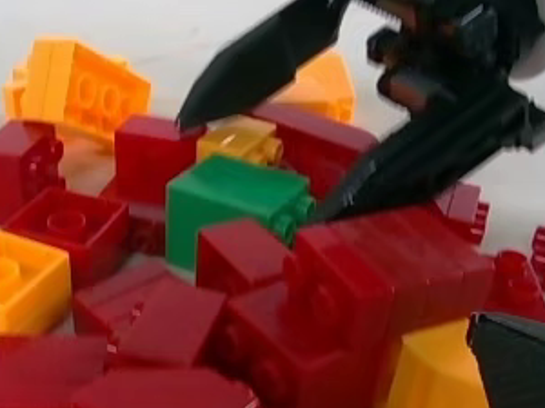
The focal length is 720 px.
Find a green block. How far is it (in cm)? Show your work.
Position in the image: (222, 187)
Endpoints: (166, 223), (307, 183)
Size in the image = √((307 - 166)² + (223 - 183)²) = 147 px
Real size ≈ 4.8 cm
Distance from the camera = focal length × real size / size in the image = 720 × 4.8 / 147 = 23.5 cm
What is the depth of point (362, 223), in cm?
17.7
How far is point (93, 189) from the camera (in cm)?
28.3
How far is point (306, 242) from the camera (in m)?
0.170
